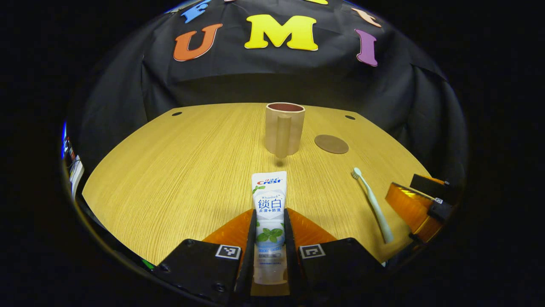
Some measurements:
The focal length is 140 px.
Depth-wise, the pale toothbrush at (373, 201) or the white toothpaste tube at (269, 201): which comes first?
white toothpaste tube
How much distance separates the camera from the wooden table at (170, 170) (cm)?
20.2
Which of the beige cup at (284, 127) and the round brown coaster at (331, 143) is at the greater distance from the camera?
round brown coaster
I'd like the distance from the camera to the point at (242, 231). In cm, please.
9.6
Which one is closer up, the point at (355, 82) or the point at (234, 243)?
point at (234, 243)
Distance of the wooden table at (170, 170) relative to the beige cup at (284, 127) (cm)?
22.0
Checking: how far is the point at (296, 106) from my camera right now (cm)?
24.5
